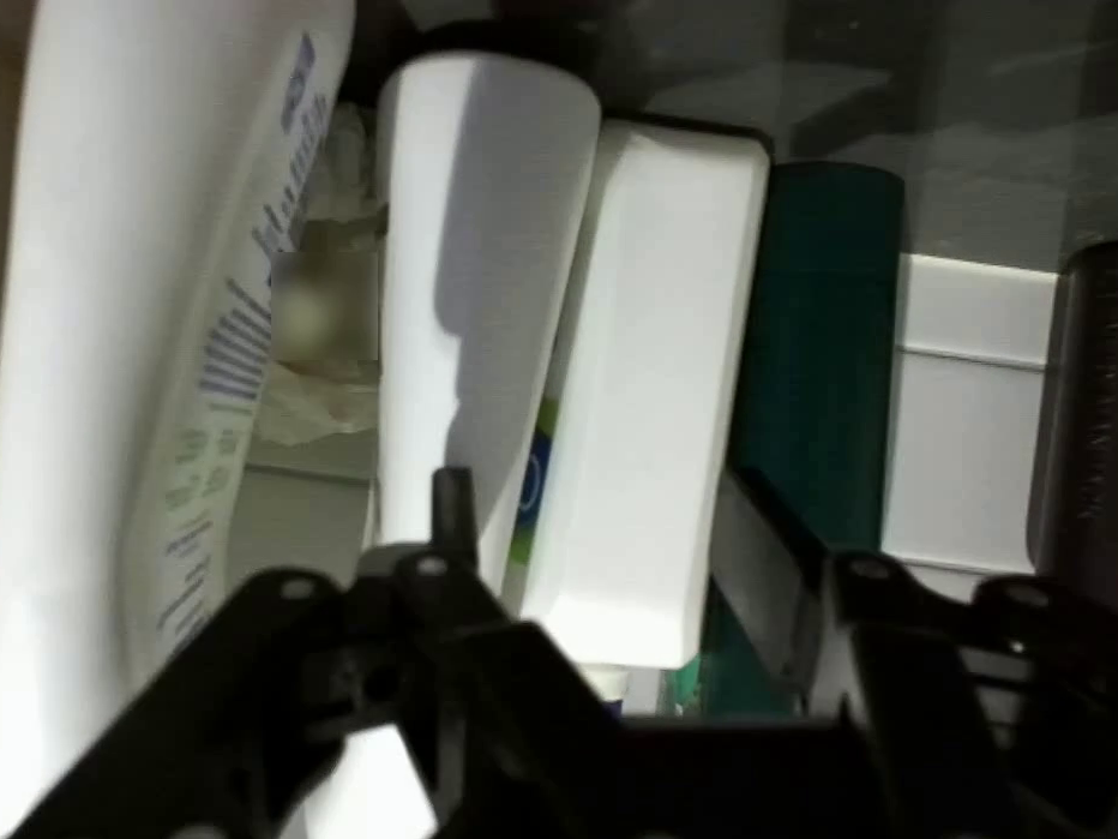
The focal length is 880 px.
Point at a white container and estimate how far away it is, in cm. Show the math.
Pixel: (660, 289)
Edge pixels: (602, 663), (681, 131)
Span in pixels = √((681 − 602)² + (663 − 131)²) = 538 px
Real span ≈ 13.1 cm
Distance from the camera = focal length × real span / span in pixels = 880 × 13.1 / 538 = 21.4 cm
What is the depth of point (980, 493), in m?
0.302
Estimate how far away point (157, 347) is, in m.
0.127
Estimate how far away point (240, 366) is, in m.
0.173
